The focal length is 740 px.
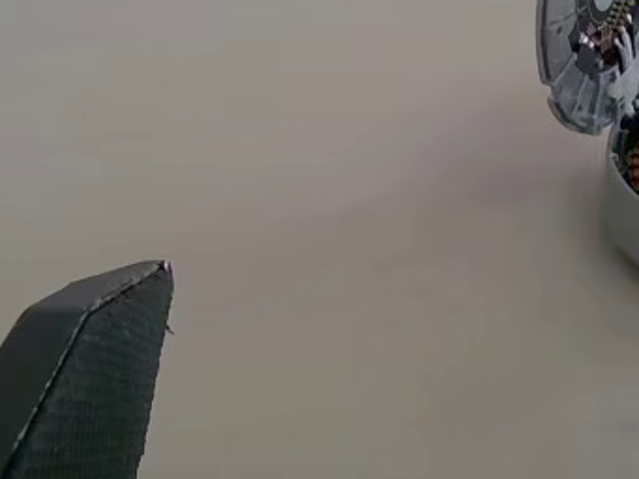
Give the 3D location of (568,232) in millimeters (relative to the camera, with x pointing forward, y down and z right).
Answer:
(233, -2, 80)

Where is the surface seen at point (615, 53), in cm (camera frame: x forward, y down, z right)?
(20.1, -5.2, 8.3)

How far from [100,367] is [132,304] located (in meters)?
0.01

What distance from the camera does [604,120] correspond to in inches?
8.14

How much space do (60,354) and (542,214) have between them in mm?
197

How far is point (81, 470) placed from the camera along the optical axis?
71 millimetres

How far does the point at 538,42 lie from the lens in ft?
0.60

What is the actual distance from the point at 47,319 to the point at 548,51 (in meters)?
0.15

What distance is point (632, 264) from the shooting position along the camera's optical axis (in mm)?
223

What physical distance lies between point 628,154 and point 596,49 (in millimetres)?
40

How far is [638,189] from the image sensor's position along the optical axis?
0.21 metres

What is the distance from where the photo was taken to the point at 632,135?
22.1cm

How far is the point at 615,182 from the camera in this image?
21.3cm

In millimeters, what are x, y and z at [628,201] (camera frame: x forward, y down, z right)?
(210, -11, 89)

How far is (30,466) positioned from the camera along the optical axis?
6.2 cm

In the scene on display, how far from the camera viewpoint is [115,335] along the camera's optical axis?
3.20 inches
